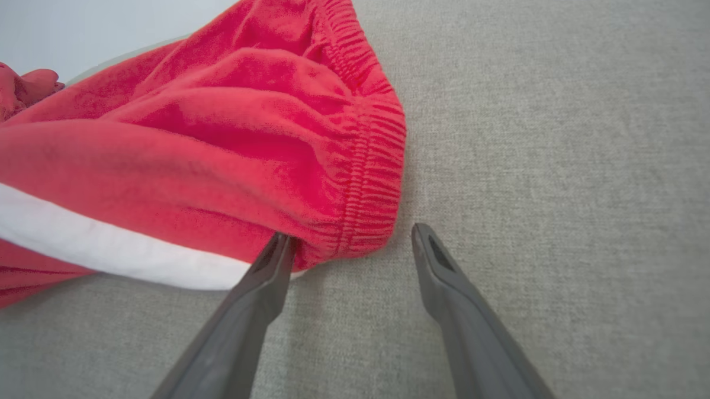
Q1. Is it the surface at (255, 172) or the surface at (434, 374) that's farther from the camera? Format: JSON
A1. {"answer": "surface at (255, 172)"}

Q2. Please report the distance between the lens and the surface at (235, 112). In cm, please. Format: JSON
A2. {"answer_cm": 11.3}

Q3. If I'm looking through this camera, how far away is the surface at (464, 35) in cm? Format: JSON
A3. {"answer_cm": 18.5}

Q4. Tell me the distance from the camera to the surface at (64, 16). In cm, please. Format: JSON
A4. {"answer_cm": 69.5}

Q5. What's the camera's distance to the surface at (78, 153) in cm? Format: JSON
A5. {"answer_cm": 11.7}

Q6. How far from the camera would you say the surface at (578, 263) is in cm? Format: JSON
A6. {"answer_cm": 9.0}

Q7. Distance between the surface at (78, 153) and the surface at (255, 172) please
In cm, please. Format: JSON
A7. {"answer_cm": 7.6}

